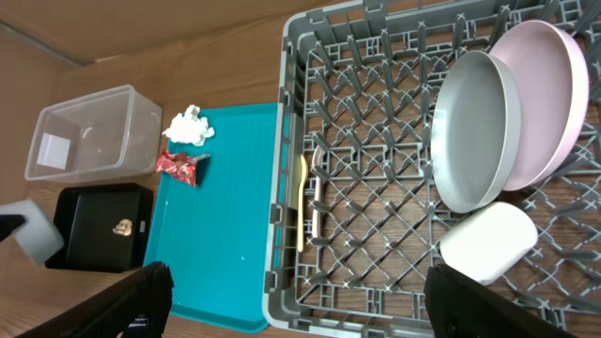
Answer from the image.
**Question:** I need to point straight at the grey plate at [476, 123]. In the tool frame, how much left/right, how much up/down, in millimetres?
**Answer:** 211 mm right / 31 mm down

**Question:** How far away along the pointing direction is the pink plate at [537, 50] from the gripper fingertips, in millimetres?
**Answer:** approx. 272 mm

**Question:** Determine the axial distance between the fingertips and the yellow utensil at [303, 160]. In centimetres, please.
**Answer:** approx. 39.9 cm

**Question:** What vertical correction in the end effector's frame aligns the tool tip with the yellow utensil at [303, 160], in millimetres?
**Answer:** 130 mm down

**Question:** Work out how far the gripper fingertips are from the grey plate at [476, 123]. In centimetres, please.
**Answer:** approx. 35.2 cm

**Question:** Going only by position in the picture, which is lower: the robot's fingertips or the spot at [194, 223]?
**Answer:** the robot's fingertips

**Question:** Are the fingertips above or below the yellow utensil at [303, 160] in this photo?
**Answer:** below

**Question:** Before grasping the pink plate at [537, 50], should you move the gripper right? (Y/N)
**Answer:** Y

